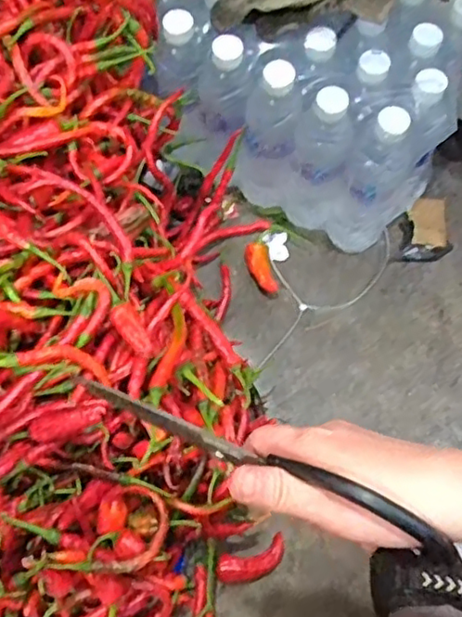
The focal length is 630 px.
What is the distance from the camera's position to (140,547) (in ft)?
1.755

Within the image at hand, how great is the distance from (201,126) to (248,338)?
25.3 centimetres

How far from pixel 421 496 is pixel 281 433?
8.1 centimetres

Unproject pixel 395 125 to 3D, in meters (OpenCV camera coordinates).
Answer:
(0.157, -0.175, 0.608)

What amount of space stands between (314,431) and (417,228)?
52.6 centimetres

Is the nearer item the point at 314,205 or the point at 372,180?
the point at 372,180

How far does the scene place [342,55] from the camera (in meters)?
0.694

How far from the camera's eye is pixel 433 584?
597 mm

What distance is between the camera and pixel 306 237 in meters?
0.790

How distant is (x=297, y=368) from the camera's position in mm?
739

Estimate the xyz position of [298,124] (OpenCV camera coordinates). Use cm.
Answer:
(7.0, -19.2, 66.4)

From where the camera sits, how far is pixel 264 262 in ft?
2.538

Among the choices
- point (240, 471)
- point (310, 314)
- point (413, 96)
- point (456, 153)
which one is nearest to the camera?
point (240, 471)

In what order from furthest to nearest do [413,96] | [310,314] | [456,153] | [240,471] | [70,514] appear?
[456,153], [310,314], [413,96], [70,514], [240,471]

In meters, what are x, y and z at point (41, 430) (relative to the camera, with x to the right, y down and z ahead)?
(-0.152, 0.098, 0.503)

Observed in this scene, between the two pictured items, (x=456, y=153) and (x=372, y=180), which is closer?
(x=372, y=180)

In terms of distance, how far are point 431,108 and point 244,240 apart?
0.264 m

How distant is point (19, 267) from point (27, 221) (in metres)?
0.044

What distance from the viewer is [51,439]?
504 mm

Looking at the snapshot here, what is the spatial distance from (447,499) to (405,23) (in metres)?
0.576

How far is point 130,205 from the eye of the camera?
2.047 feet

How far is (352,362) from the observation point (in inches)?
29.00

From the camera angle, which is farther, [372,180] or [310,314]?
[310,314]
